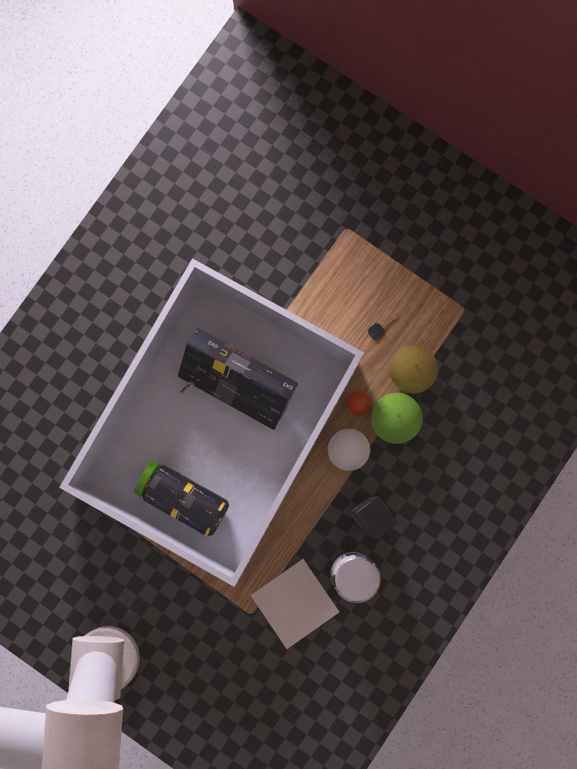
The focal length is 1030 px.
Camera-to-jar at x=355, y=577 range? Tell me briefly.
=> I'd estimate 152 cm.
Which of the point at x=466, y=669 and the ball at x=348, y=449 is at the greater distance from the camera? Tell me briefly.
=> The farther one is the point at x=466, y=669.
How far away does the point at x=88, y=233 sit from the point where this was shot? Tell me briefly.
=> The depth is 171 cm.
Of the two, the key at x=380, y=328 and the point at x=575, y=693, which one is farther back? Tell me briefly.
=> Probably the point at x=575, y=693.
